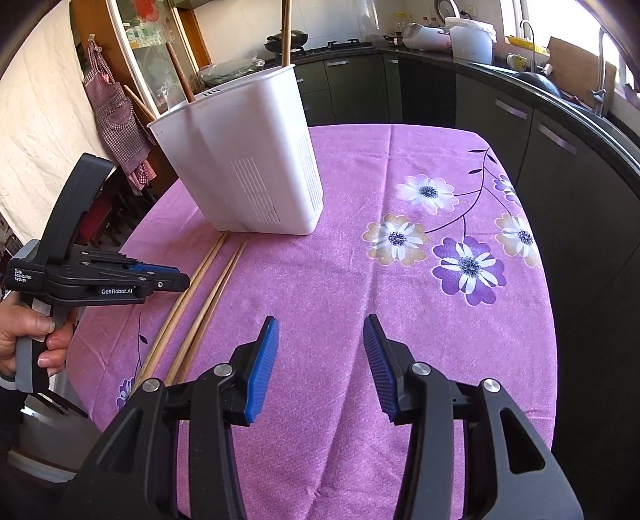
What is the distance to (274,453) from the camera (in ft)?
0.429

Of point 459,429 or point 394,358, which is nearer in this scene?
point 394,358

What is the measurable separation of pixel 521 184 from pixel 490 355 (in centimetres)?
65.3

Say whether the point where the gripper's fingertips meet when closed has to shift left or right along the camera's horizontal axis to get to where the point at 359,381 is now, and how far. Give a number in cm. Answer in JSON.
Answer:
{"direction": "right", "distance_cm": 2.7}

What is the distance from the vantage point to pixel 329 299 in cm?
19.9

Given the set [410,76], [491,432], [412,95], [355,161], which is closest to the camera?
[491,432]

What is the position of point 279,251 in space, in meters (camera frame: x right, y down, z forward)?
(-0.038, -0.013, 0.243)

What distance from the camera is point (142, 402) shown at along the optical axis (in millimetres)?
54

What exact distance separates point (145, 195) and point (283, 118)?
235.1 centimetres

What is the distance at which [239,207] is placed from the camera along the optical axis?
23.5 cm

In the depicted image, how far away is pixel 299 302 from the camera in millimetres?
203

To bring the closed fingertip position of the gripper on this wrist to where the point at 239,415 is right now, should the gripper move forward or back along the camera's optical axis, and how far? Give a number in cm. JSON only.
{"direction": "back", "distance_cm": 6.7}

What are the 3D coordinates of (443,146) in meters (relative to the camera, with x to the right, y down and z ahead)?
(0.194, -0.182, 0.314)

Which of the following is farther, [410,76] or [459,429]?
[410,76]

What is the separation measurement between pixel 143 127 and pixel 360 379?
146.5cm

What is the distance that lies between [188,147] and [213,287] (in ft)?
0.451

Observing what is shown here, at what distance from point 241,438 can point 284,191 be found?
0.200 m

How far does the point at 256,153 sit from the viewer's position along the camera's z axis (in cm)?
17.3

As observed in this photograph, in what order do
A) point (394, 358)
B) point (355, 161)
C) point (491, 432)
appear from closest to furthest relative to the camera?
point (491, 432) < point (394, 358) < point (355, 161)

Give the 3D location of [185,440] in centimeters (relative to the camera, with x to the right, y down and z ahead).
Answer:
(-10.8, 14.3, 14.0)

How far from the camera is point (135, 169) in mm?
1001

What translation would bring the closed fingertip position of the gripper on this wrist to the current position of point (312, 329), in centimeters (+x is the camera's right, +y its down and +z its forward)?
(-0.5, 1.4, 5.6)

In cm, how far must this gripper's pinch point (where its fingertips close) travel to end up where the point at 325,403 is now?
6.1

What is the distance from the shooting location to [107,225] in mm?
1354

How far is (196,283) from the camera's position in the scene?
23.8cm

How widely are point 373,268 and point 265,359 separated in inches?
5.49

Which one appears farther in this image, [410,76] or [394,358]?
[410,76]
